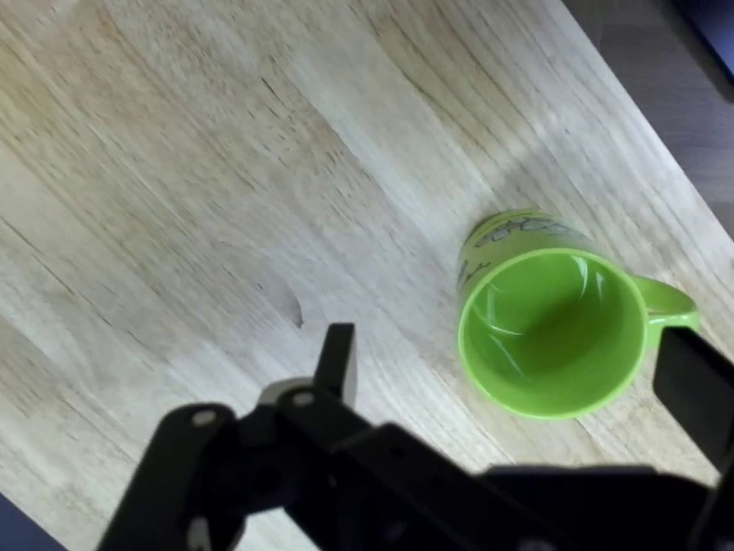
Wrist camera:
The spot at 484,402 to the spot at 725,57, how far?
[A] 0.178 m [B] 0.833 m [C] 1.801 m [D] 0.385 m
[B] 0.833 m
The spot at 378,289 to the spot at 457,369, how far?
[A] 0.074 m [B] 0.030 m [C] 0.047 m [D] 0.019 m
[A] 0.074 m
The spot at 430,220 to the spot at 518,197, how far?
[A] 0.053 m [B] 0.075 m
[A] 0.053 m
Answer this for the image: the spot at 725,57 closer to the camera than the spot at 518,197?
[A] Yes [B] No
[B] No
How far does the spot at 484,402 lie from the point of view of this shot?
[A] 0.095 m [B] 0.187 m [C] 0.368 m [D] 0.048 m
[C] 0.368 m
